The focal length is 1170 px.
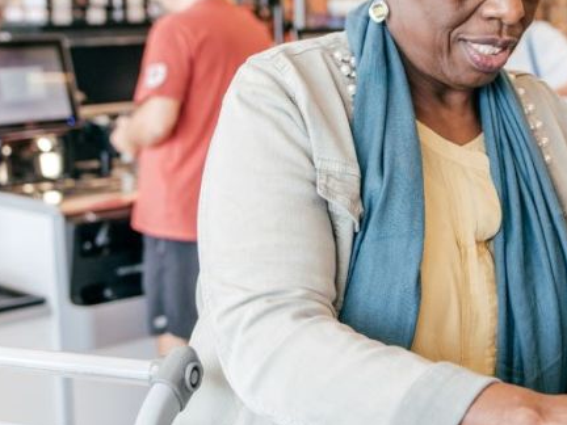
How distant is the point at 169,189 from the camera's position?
3654 millimetres

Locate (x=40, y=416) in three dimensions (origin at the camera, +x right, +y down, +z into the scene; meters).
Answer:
(-0.80, 0.67, 3.91)

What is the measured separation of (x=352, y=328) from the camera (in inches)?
45.9

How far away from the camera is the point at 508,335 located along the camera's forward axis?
128 centimetres

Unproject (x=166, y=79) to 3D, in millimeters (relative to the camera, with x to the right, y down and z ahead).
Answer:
(-354, -403, 3579)

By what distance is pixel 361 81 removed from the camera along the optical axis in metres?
1.26

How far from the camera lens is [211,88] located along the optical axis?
3636 mm

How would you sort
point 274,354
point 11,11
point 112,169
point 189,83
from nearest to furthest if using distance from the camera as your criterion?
point 274,354, point 189,83, point 112,169, point 11,11

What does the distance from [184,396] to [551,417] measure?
1.27ft

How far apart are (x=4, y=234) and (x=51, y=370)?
2.81 metres

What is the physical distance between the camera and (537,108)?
1.45m

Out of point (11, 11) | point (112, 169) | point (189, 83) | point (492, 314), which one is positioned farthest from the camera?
point (11, 11)

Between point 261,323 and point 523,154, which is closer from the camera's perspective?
point 261,323

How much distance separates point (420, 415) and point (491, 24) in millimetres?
447

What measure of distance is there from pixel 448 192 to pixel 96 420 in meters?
2.94

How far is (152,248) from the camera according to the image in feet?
12.2

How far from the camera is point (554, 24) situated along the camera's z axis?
470 inches

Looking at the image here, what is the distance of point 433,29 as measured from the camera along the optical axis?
4.13ft

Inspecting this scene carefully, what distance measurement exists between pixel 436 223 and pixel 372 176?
0.11 m

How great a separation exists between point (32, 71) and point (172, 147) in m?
0.84

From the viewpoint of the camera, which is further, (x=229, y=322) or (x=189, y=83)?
(x=189, y=83)

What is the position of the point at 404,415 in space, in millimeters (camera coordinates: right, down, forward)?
(105, 175, 1006)

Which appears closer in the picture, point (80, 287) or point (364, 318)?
point (364, 318)
